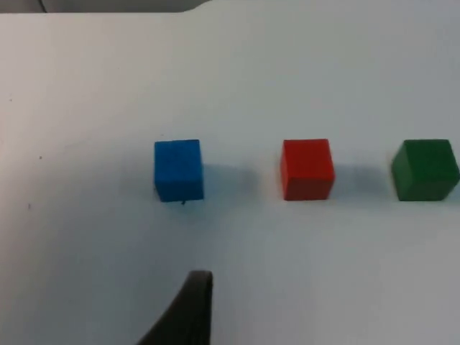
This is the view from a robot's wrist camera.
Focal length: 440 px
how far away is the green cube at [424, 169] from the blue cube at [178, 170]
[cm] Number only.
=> 24.9
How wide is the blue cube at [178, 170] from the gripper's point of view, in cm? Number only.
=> 5.0
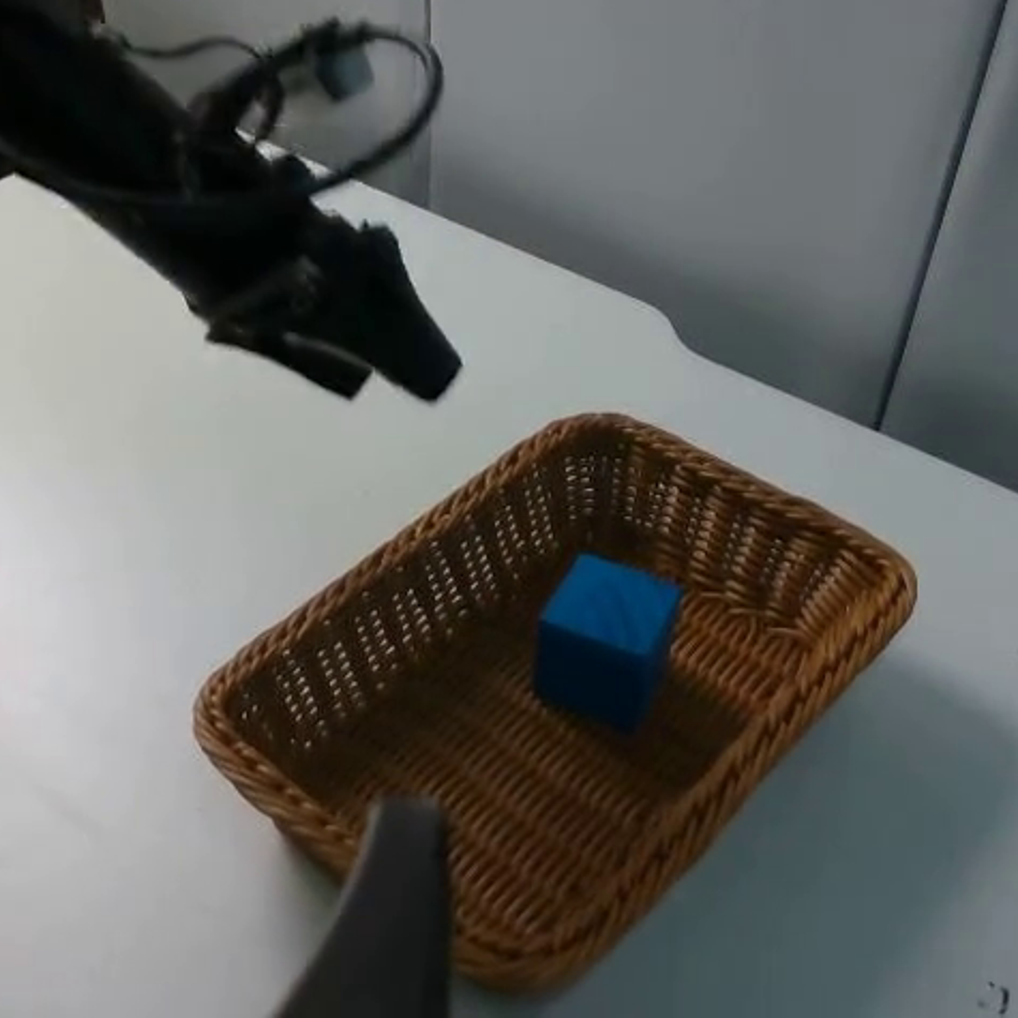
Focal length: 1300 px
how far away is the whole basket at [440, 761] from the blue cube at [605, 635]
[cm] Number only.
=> 9.4
